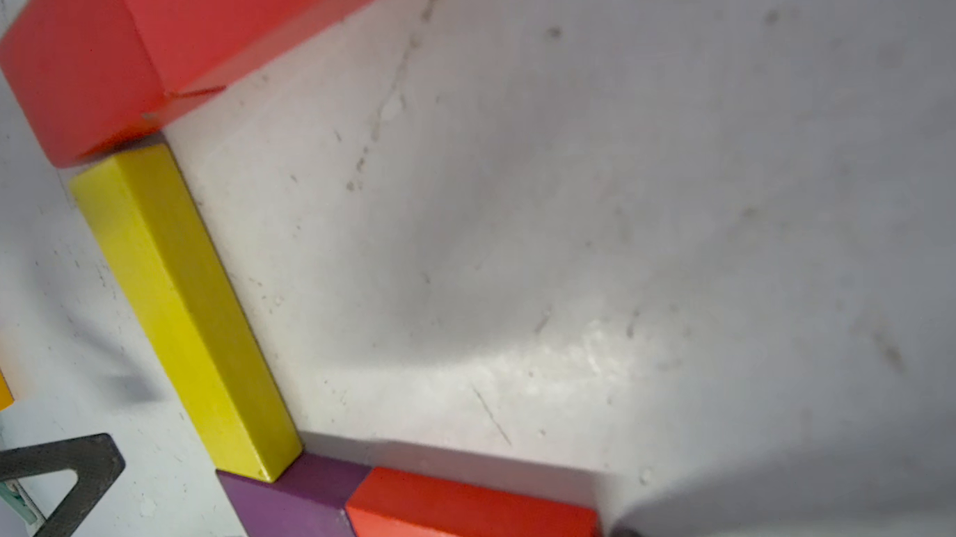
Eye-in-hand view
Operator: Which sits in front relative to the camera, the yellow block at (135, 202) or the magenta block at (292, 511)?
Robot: The yellow block
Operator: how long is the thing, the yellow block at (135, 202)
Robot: 89 millimetres
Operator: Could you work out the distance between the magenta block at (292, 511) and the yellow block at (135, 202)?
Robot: 88 millimetres
